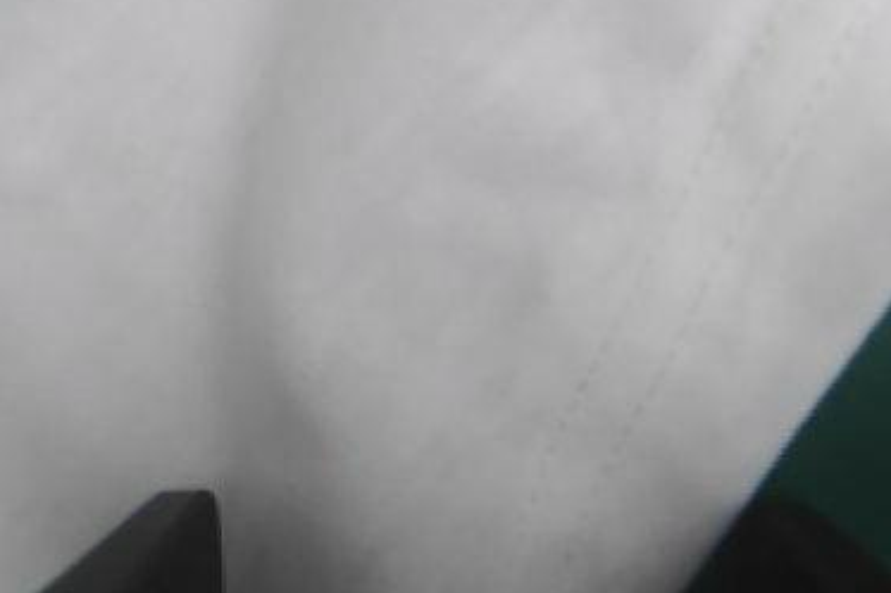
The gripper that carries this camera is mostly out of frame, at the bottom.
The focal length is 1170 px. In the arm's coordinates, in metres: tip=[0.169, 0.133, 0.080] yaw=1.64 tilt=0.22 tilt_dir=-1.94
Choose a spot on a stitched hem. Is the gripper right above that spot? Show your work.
Stitched hem: at (713, 210)
Spot straight below the gripper: (484, 579)
Offset right in the image ≈ 0.021 m
Offset up in the image ≈ 0.041 m
Image right, in the arm's axes = (cos(yaw), sin(yaw)) = (cos(1.64), sin(1.64)) = (-0.069, 0.998)
Image up, in the arm's axes = (-sin(yaw), cos(yaw)) = (-0.998, -0.069)
Move = offset right × image right + offset up × image up = 0.021 × (-0.069, 0.998) + 0.041 × (-0.998, -0.069) = (-0.042, 0.018) m
Goal = tip + move = (0.169, 0.133) + (-0.042, 0.018) = (0.127, 0.151) m
Distance to move = √((-0.042)² + 0.018²) = 0.046 m
Lined up (within 0.02 m)? 0.046 ≥ 0.02, so no
